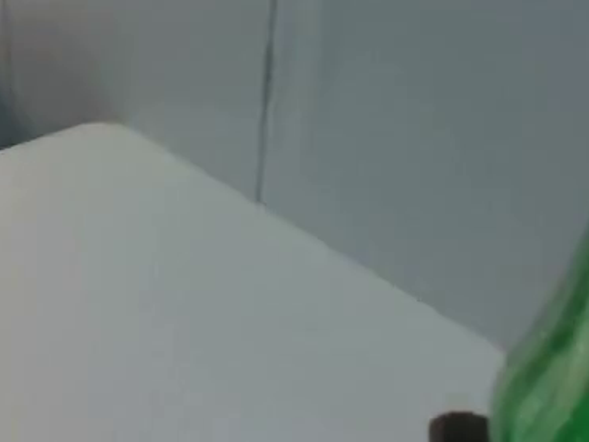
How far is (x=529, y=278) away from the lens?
2.184ft

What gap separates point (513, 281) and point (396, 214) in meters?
0.107

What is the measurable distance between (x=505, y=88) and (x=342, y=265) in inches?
8.86

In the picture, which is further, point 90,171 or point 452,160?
point 90,171

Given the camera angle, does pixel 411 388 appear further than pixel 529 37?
Yes

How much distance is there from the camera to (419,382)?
671 millimetres

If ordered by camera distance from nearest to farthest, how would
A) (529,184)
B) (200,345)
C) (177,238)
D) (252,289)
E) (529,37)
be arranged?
(529,37)
(529,184)
(200,345)
(252,289)
(177,238)

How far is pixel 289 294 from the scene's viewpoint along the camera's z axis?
747mm

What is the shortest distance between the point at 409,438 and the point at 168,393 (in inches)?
6.33

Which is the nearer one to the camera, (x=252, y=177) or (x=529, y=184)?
(x=529, y=184)

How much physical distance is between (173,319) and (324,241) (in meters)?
0.158

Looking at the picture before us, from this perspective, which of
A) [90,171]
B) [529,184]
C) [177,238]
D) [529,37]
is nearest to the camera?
[529,37]

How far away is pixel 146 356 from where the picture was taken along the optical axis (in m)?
0.678

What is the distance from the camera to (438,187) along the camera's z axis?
2.281 feet

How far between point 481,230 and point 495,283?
0.041m

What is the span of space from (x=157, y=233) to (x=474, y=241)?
269mm

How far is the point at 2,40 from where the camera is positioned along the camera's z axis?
105.2cm

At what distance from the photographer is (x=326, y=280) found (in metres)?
0.766

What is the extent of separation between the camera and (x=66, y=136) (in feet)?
3.091

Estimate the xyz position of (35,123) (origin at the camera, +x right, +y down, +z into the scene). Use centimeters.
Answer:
(-27.9, -10.5, 107.0)

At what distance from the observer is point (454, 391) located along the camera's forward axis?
0.664 meters

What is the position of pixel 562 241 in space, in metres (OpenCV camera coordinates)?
(0.177, 0.014, 0.634)

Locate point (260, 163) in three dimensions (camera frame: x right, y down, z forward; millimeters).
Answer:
(-29, -49, 830)
